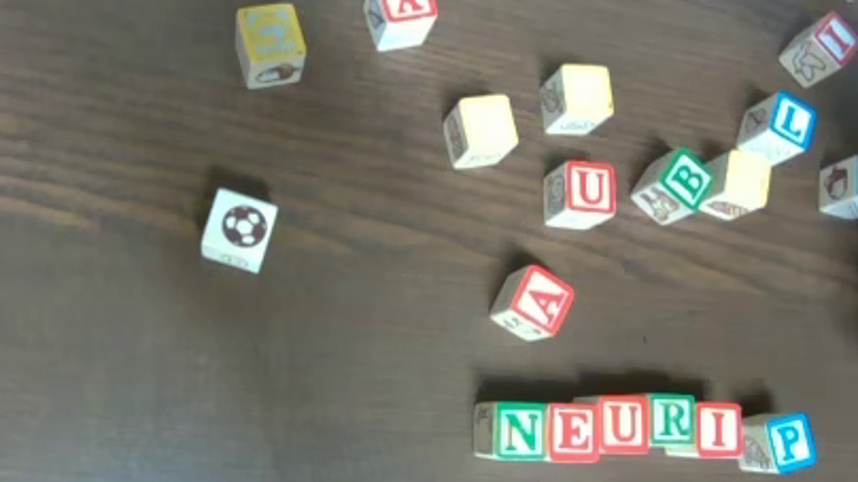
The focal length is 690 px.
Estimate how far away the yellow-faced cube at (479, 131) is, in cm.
39.0
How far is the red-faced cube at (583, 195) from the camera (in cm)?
38.4
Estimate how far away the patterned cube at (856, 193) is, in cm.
46.4
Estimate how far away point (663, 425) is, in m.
0.377
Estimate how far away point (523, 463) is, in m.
0.386
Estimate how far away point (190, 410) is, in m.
0.346
